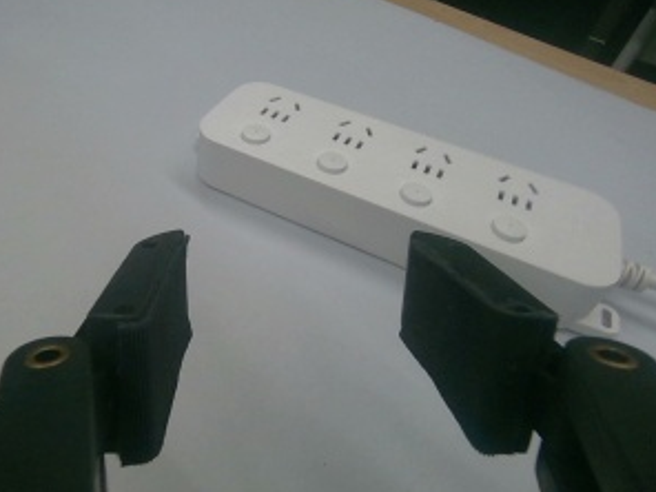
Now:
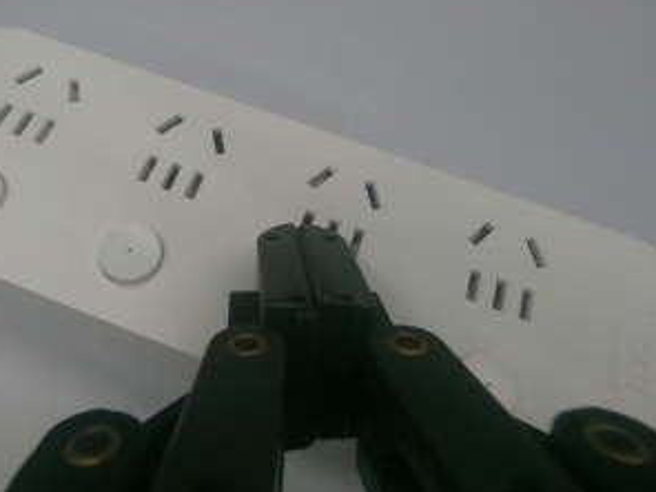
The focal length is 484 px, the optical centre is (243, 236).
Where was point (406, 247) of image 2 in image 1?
[466, 178]
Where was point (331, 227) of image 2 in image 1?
[426, 167]
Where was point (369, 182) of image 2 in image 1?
[445, 154]
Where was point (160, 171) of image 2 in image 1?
[342, 138]
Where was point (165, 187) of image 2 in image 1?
[345, 143]
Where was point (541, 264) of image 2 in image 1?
[536, 192]
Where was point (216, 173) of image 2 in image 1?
[369, 142]
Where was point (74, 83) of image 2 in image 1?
[296, 104]
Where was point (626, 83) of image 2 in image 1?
[591, 158]
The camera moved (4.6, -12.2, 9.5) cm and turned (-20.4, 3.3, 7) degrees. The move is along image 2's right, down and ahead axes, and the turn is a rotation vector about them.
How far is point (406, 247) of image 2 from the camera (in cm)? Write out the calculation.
Same point in image 1: (466, 178)
Lens distortion: small
With the camera's turn undone = (466, 178) rotated by (20.4, -3.3, -7) degrees = (438, -38)
Disparity in y = -38 - 247 = -285 px
Pixels from centre = -38 - 236 = -274 px
Depth = (focal length · move down - pixels from centre · move ahead) / disparity = (484 · (-12.2) - (-274) · 9.5) / (-285) = (-5904.8 - (-2603)) / (-285) = -3301.8 / (-285) = 11.6 cm
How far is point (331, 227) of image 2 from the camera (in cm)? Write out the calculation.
Same point in image 1: (426, 167)
Lens distortion: small
With the camera's turn undone = (426, 167) rotated by (20.4, -3.3, -7) degrees = (395, -47)
Disparity in y = -47 - 227 = -274 px
Pixels from centre = -47 - 236 = -283 px
Depth = (focal length · move down - pixels from centre · move ahead) / disparity = (484 · (-12.2) - (-283) · 9.5) / (-274) = (-5904.8 - (-2688.5)) / (-274) = -3216.3 / (-274) = 11.7 cm
